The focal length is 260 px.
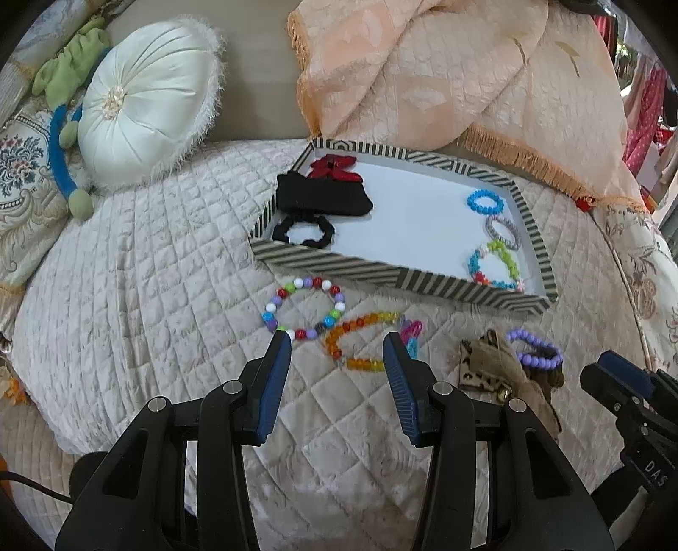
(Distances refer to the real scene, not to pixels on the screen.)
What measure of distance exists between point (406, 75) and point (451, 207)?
0.250 metres

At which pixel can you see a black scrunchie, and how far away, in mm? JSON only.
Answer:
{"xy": [303, 227], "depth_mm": 295}

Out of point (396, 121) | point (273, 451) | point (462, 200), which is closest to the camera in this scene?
point (273, 451)

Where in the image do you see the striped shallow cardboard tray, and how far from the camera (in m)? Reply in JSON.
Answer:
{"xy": [382, 276], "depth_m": 0.237}

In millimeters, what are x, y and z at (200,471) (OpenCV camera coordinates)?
(-32, 46, 43)

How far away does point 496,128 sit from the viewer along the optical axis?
343mm

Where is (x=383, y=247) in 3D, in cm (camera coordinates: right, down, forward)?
(5.2, -3.3, 28.1)

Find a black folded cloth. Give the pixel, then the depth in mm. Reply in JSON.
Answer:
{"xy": [322, 199], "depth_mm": 286}

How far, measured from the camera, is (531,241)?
0.270 m

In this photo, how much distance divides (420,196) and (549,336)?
0.247 metres

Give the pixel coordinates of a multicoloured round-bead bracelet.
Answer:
[303, 307]

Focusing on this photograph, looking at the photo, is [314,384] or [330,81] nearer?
[314,384]

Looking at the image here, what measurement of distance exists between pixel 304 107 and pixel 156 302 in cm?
37.9

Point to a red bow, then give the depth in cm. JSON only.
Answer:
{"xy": [335, 166], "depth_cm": 32.9}

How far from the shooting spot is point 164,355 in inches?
7.90

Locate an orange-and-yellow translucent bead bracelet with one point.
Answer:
(360,335)

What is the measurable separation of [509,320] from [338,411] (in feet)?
0.639

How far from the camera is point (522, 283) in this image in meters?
0.248

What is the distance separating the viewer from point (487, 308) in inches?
9.35

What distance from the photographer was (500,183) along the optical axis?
0.338m

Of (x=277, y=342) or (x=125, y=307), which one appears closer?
(x=277, y=342)

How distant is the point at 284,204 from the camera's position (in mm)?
279

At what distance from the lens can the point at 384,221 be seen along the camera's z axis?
304 mm
